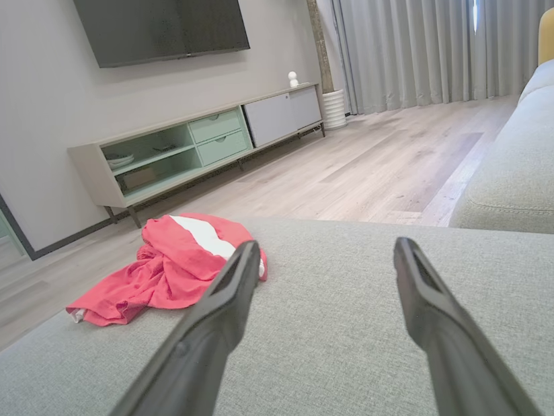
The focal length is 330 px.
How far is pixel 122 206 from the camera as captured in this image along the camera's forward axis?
1927 mm

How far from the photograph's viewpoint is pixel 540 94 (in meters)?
1.030

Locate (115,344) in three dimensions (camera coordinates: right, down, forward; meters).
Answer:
(-0.167, 0.142, 0.361)

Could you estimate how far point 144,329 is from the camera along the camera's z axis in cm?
36.7

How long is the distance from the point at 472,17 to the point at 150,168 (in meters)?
3.022

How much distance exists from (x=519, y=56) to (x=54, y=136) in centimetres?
356.1

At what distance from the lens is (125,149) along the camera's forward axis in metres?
2.180

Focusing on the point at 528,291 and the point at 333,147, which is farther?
the point at 333,147

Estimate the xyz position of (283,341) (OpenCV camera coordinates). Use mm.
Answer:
(5, 113, 278)

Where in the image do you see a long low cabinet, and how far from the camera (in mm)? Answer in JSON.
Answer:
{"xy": [193, 149], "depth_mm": 2230}

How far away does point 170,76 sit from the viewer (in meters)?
2.436

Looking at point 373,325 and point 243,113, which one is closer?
point 373,325

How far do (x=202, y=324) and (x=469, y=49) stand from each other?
3732mm

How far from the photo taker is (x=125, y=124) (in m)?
2.249

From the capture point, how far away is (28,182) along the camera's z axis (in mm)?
1933

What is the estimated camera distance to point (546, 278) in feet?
0.819

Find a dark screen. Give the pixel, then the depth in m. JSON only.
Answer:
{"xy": [154, 5], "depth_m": 2.224}

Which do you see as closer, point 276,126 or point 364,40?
point 276,126

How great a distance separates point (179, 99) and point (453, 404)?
266.3 cm
